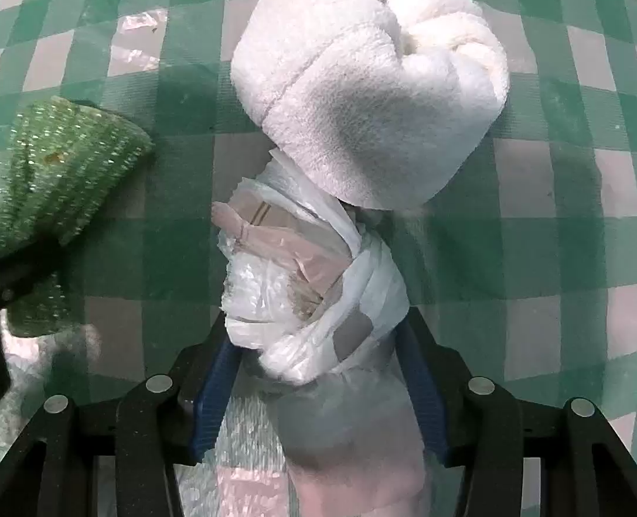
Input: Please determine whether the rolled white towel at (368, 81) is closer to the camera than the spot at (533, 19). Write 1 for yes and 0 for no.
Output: 1
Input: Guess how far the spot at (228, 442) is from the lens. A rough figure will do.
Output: 13cm
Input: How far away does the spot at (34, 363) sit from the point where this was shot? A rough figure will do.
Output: 13cm
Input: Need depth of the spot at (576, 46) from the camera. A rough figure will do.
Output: 13cm
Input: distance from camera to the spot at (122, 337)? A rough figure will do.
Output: 13cm
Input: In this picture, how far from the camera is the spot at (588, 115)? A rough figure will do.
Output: 13cm
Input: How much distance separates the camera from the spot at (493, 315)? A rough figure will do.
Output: 13cm
